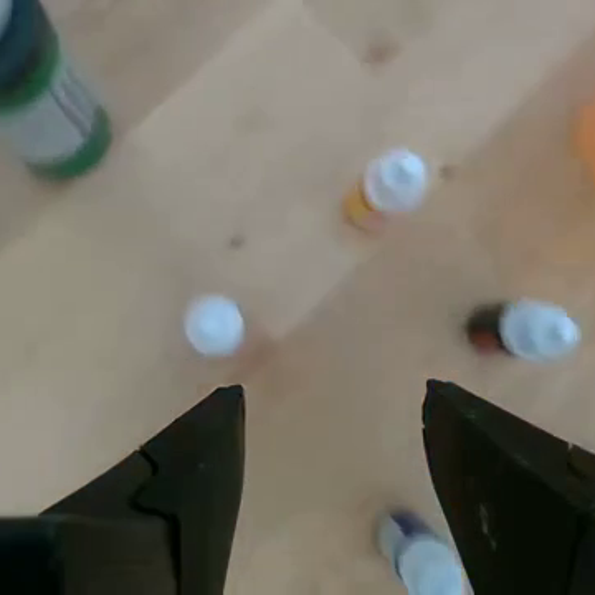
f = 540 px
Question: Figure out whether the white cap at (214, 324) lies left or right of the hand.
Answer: left

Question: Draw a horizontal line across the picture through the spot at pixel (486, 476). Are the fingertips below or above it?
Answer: above

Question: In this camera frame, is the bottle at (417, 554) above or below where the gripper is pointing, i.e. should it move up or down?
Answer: down

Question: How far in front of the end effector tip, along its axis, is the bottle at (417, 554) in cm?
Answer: 3.6

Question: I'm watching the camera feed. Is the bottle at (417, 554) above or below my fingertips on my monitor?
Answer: below

